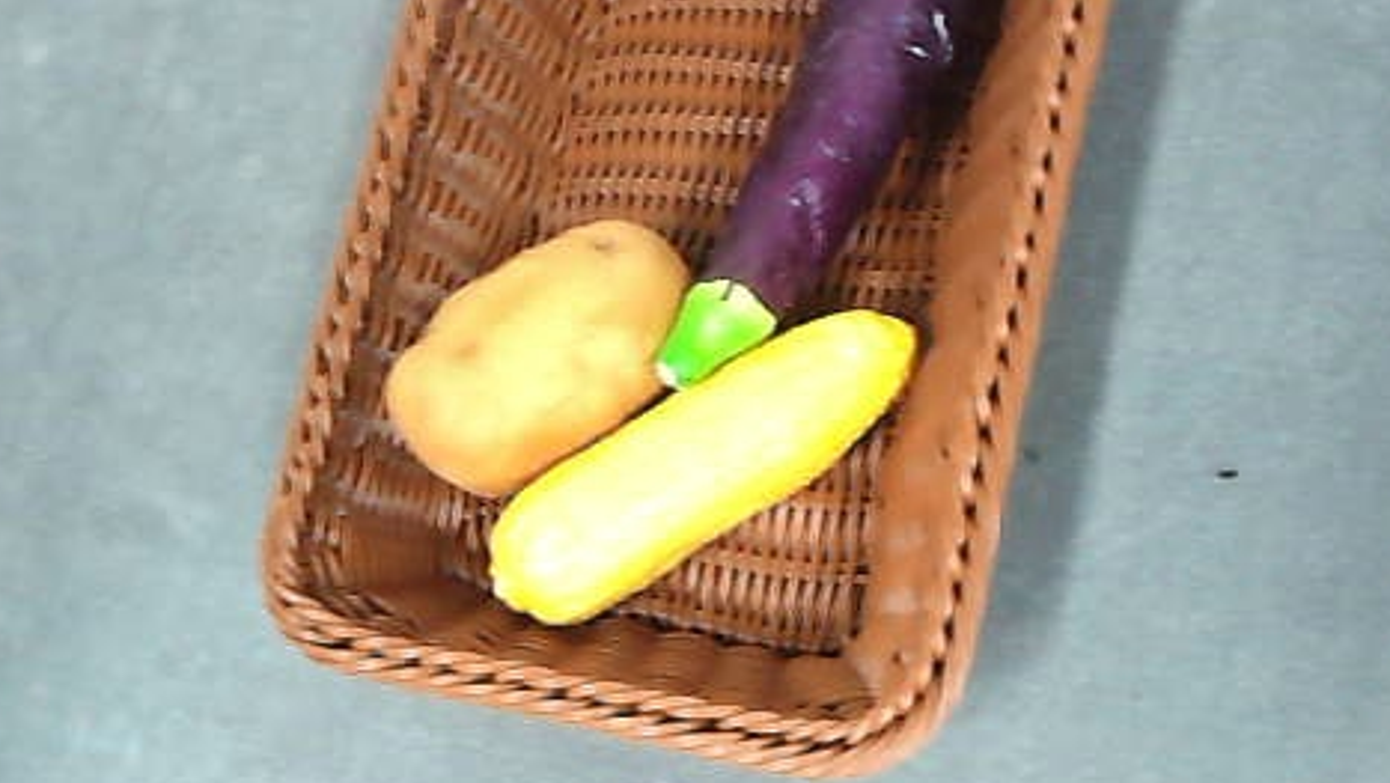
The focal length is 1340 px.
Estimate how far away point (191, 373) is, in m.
0.451
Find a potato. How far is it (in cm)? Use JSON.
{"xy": [537, 352], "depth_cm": 35.2}
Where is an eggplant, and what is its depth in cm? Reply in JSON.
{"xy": [855, 84], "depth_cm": 36.2}
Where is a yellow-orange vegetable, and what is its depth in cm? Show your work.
Position in the image: (700, 462)
Opposite edges: (494, 592), (915, 333)
Apparent span = √((915 - 494)² + (592 - 333)²) = 494 px
True span ≈ 13.5 cm
Depth = focal length × true span / apparent span = 1340 × 13.5 / 494 = 36.6 cm
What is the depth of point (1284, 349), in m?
0.381
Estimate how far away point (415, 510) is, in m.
0.407
